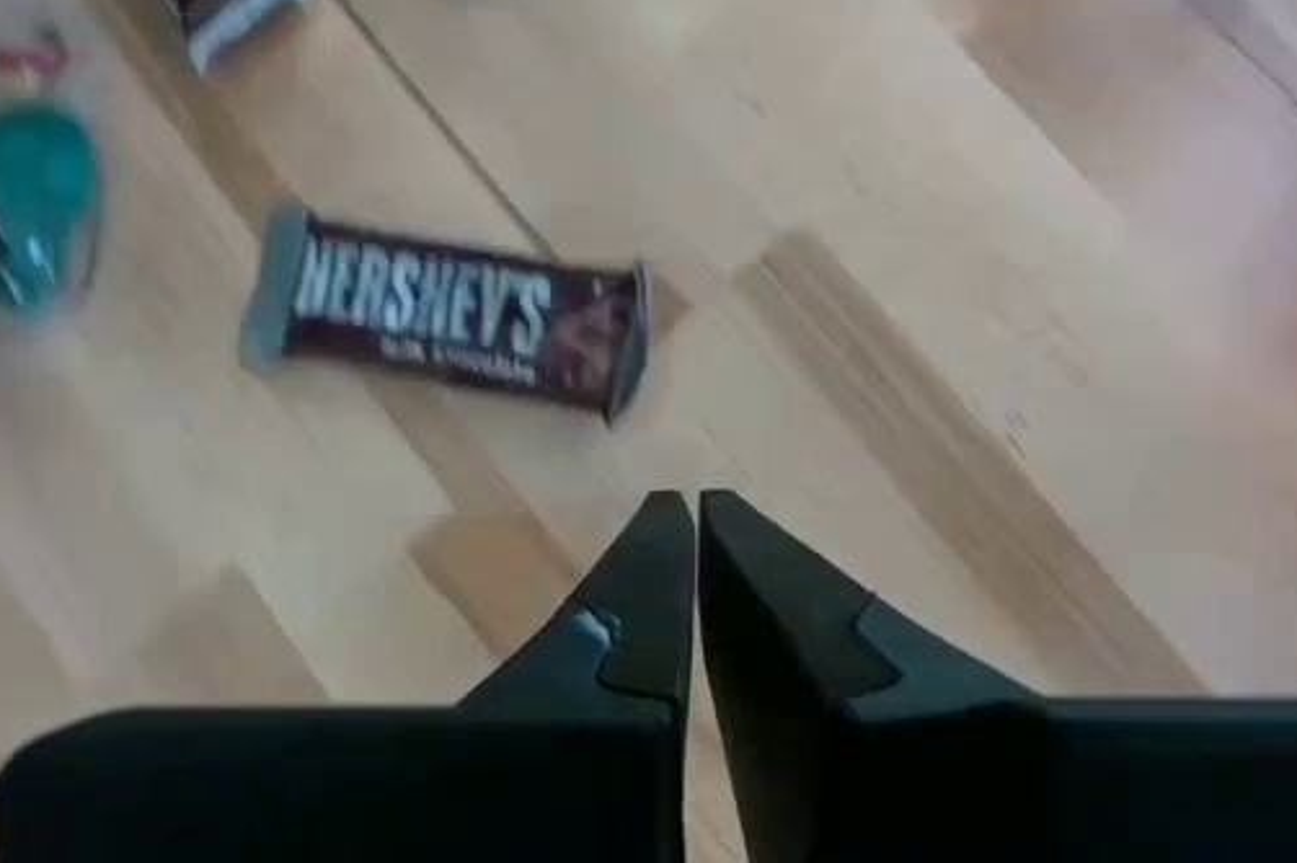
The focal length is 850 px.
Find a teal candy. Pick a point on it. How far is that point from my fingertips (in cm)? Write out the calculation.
Where the fingertips would meet: pixel (710, 533), depth ≈ 10.9 cm
Teal candy: pixel (32, 148), depth ≈ 17.9 cm
Ahead = object depth − fingertip depth = 17.9 − 10.9 = 7.0 cm
Right of the fingertips ≈ -13.8 cm
Down from the fingertips ≈ -7.0 cm
Distance = √(ahead² + right² + down²) = √(7.0² + (-13.8)² + (-7.0)²) = 17.0 cm
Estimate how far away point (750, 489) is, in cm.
15.9
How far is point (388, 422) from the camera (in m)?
0.168
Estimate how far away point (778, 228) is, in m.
0.161
